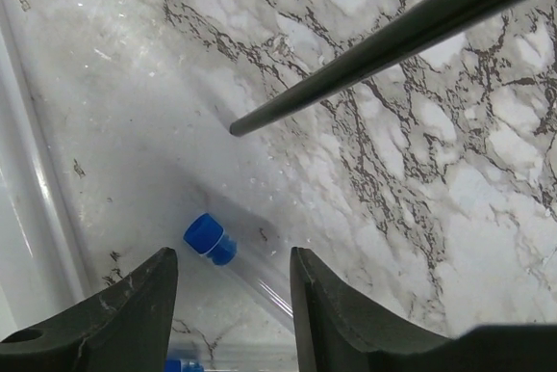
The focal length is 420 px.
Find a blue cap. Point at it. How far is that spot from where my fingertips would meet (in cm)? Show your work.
Where the fingertips would meet: at (235, 257), depth ~ 14.9 cm
Blue cap: at (208, 240), depth ~ 15.1 cm
Ahead = object depth - fingertip depth = 15.1 - 14.9 = 0.2 cm
Right of the fingertips ~ -1.0 cm
Down from the fingertips ~ -0.6 cm
Total distance = sqrt(ahead**2 + right**2 + down**2) = sqrt(0.2**2 + (-1.0)**2 + (-0.6)**2) = 1.2 cm
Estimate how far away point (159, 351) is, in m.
0.115
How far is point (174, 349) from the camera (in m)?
0.164
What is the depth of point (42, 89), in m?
0.134
